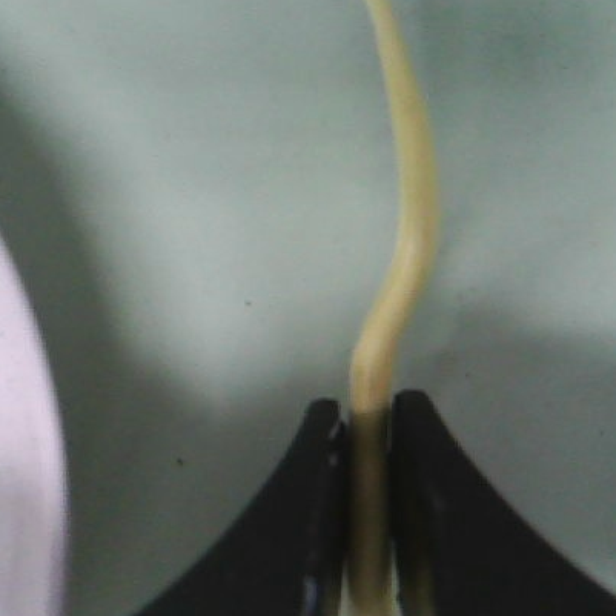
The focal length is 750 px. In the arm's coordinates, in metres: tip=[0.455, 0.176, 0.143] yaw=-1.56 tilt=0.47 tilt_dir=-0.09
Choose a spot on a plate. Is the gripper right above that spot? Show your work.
Plate: pixel (146, 74)
Going straight down, the gripper lands at: (382, 455)
Gap right in the picture: about -0.040 m
Gap up in the picture: about 0.067 m
Picture right, in the arm's axes = (cos(yaw), sin(yaw)) = (cos(-1.56), sin(-1.56)) = (0.011, -1.000)
Picture up, in the arm's axes = (-sin(yaw), cos(yaw)) = (1.000, 0.011)
Move = gap right * picture right + gap up * picture up = -0.040 * (0.011, -1.000) + 0.067 * (1.000, 0.011) = (0.067, 0.041) m
New position = tip + move = (0.455, 0.176) + (0.067, 0.041) = (0.522, 0.217) m
Distance to move = sqrt(0.067^2 + 0.041^2) = 0.079 m
Lined up (within 0.02 m)? 0.079 >= 0.02, so no
